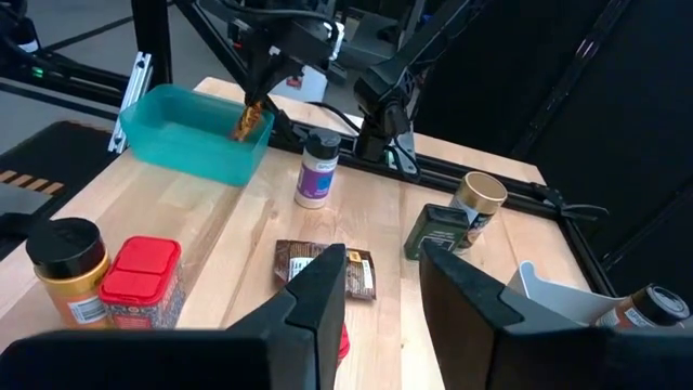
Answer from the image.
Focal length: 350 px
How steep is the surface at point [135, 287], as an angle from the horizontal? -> 2°
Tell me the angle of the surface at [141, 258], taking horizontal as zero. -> 1°
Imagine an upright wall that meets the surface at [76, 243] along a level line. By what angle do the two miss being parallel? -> 89°
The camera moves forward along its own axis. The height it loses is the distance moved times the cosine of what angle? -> 50°
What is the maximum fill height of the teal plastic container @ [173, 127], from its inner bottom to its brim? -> 57 millimetres
